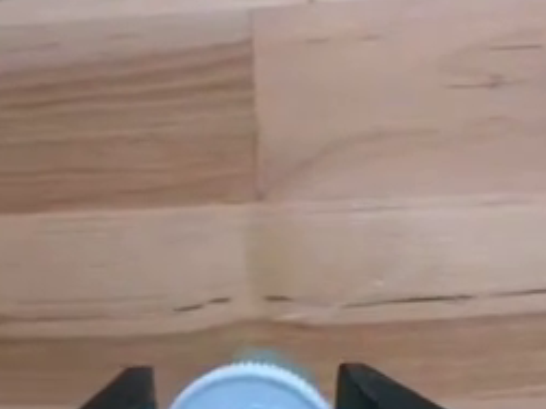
The camera depth at point (x=264, y=394) is 9.3cm.
Looking through the camera, point (x=103, y=44) is about 16.6cm away.
Measured from the camera, point (x=536, y=11) is 16.7cm away.
The camera depth at point (x=447, y=7) is 16.7cm.
Measured from the camera, point (x=457, y=303) is 16.0cm away.
A straight line from point (x=544, y=27) to point (x=457, y=303) would be 6.4cm long.
